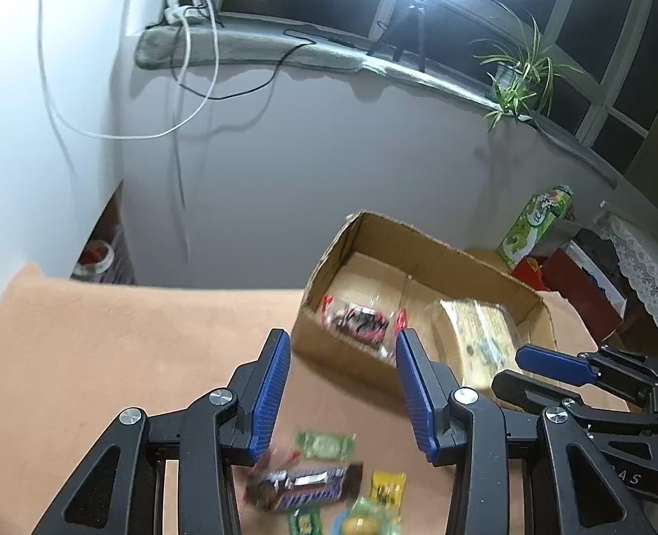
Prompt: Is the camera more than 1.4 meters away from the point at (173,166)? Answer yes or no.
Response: No.

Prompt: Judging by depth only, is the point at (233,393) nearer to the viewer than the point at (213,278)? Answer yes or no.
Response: Yes.

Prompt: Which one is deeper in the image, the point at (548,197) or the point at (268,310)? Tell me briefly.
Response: Looks like the point at (548,197).

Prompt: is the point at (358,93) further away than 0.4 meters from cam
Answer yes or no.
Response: Yes.

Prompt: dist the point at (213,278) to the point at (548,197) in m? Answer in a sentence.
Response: It comes to 1.009 meters.

